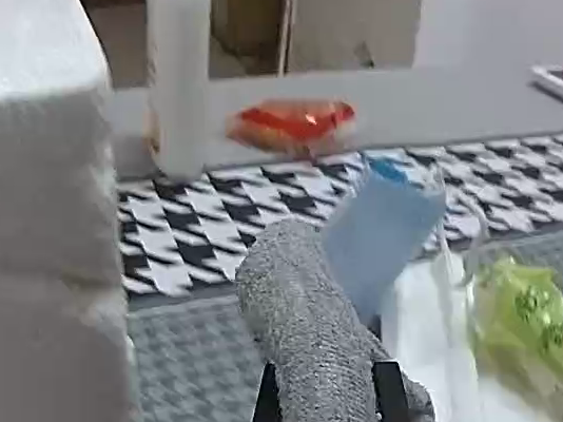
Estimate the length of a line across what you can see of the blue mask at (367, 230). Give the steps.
True size ≈ 3.8 cm
Edges: (335, 210), (412, 260)
Size in pixels = √((412 - 335)² + (260 - 210)²) = 92 px
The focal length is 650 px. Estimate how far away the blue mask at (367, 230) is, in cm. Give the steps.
Distance from the camera = focal length × true size / size in pixels = 650 × 3.8 / 92 = 26.8 cm
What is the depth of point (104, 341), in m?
0.141
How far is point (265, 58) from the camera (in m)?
2.841
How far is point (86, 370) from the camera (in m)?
0.142
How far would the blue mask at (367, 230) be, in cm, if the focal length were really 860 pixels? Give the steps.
Distance from the camera = focal length × true size / size in pixels = 860 × 3.8 / 92 = 35.5 cm
